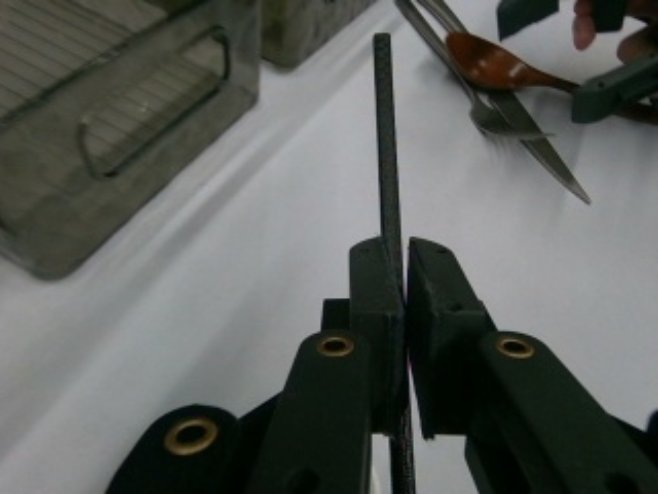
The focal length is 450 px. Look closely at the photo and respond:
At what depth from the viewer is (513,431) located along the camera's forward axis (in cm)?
5.6

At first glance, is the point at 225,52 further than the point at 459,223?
No

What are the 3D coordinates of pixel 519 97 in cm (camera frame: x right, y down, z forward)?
(13.3, -10.4, 30.3)

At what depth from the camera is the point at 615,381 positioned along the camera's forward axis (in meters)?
0.198

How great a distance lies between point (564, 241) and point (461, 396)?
20.0cm

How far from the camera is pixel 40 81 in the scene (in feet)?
0.808

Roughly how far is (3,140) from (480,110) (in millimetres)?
255

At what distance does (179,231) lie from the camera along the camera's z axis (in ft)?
0.685

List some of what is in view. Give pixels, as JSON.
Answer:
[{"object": "chopstick", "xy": [387, 155]}]

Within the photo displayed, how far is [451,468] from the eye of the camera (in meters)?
0.169

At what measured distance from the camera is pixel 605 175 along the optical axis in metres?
0.275

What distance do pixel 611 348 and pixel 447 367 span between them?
0.588ft

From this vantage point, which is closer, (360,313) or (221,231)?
(360,313)

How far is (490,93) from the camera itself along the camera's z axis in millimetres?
298

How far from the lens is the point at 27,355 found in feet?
0.561

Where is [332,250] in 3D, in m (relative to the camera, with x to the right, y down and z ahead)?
(0.002, 0.001, 0.216)

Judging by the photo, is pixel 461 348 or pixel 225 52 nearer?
pixel 461 348

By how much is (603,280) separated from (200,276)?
20.5 centimetres
